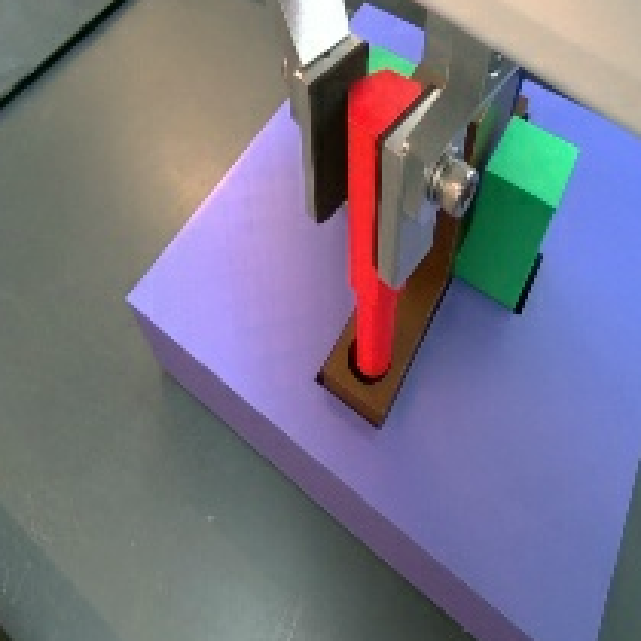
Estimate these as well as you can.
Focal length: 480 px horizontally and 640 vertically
<question>What's the camera's distance to the spot at pixel [59, 248]? No need to be exact.</question>
<answer>32 cm</answer>
<question>What's the camera's distance to the spot at pixel [22, 178]? No need to be exact.</question>
<answer>35 cm</answer>
<question>What's the camera's distance to the spot at pixel [376, 511]? No need to be exact.</question>
<answer>19 cm</answer>
<question>What's the camera's distance to the spot at pixel [300, 480]? No need to be exact.</question>
<answer>24 cm</answer>
<question>What's the camera's distance to the spot at pixel [212, 80]? No need to be exact.</question>
<answer>39 cm</answer>
